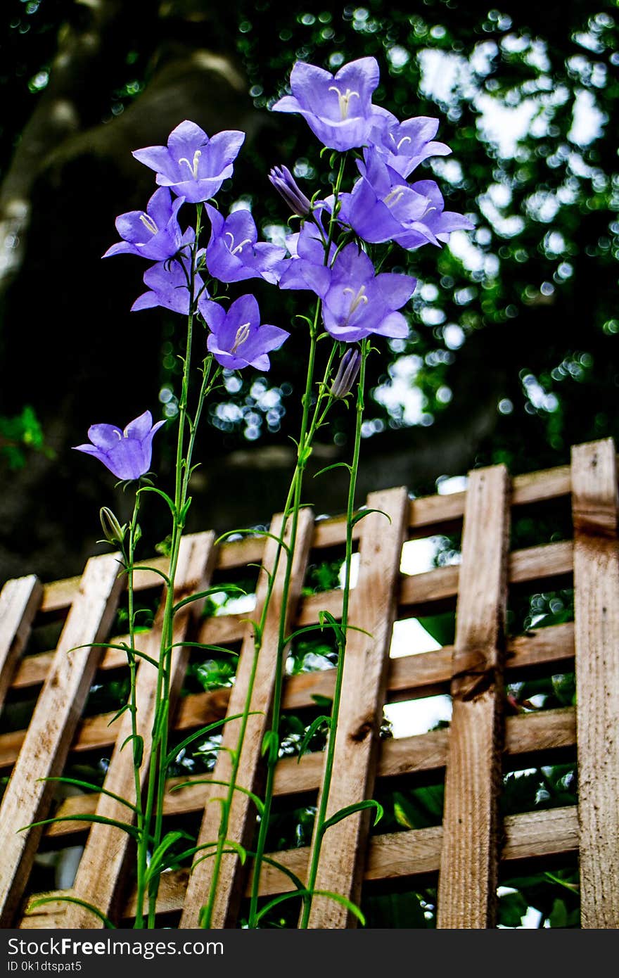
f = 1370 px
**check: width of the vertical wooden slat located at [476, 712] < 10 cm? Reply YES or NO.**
YES.

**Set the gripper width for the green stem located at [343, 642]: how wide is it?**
0.3 cm.

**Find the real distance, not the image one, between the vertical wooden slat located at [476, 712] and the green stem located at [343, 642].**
40.9 cm.

